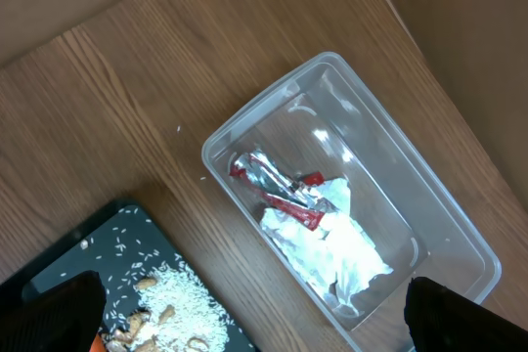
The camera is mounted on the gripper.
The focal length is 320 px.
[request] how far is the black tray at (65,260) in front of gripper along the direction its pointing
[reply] ~221 mm.
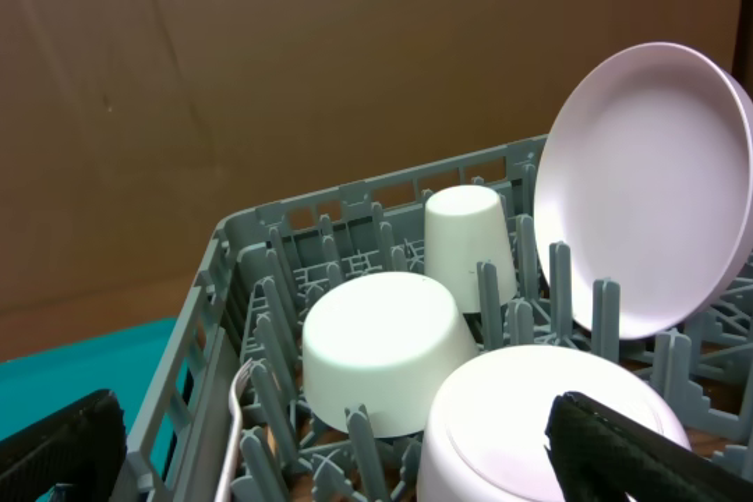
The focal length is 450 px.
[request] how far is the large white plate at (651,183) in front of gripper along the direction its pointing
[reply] ~206 mm.
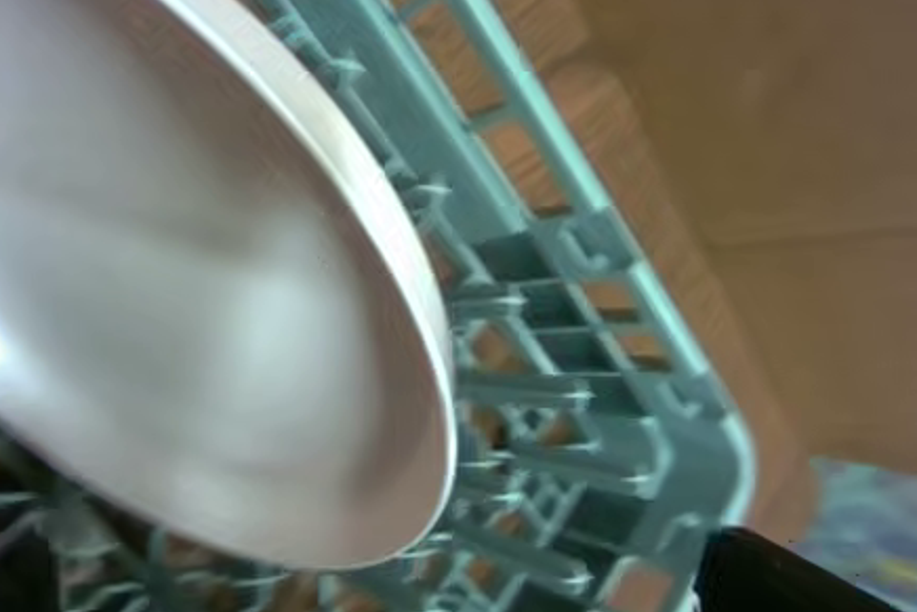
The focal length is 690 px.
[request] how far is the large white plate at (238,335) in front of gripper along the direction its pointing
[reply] ~83 mm.
